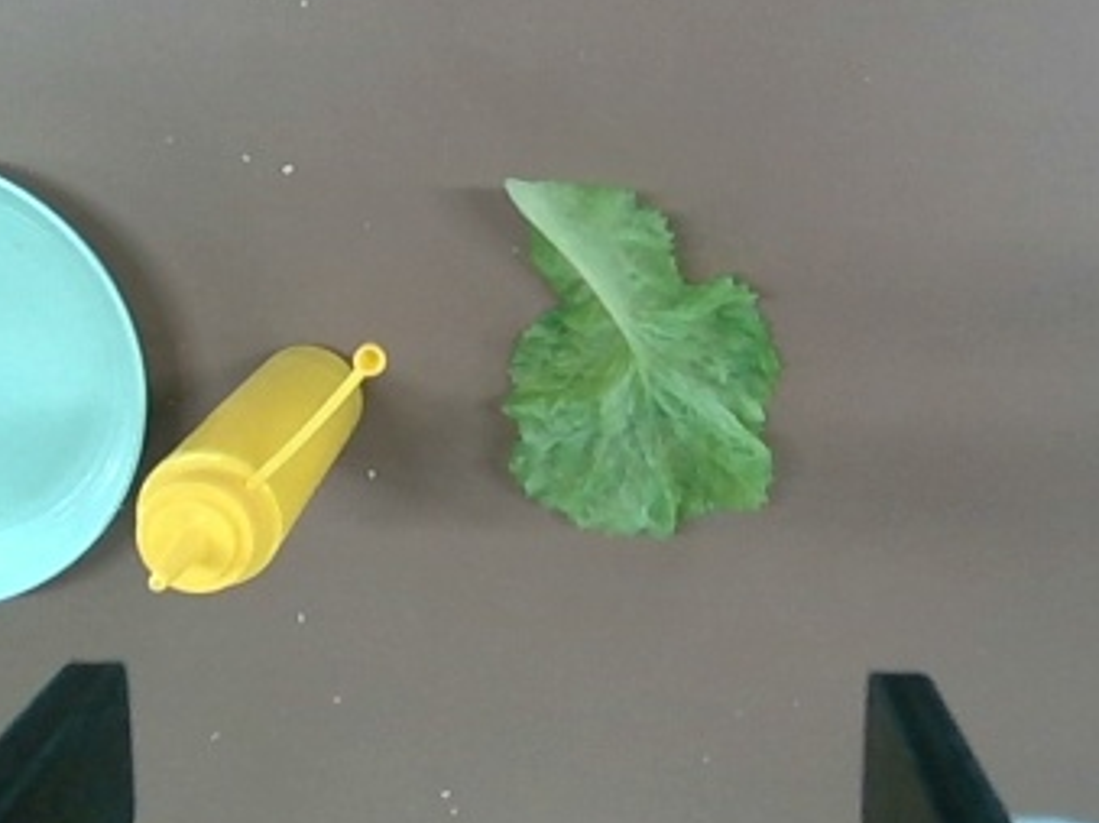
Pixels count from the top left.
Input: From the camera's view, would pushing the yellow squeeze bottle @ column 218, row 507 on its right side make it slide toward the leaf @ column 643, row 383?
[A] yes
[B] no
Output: B
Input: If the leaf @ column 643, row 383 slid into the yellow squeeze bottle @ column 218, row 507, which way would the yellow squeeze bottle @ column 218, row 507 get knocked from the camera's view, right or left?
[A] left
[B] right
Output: A
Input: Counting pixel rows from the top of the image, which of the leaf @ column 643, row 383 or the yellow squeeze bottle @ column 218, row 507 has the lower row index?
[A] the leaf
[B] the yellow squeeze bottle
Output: A
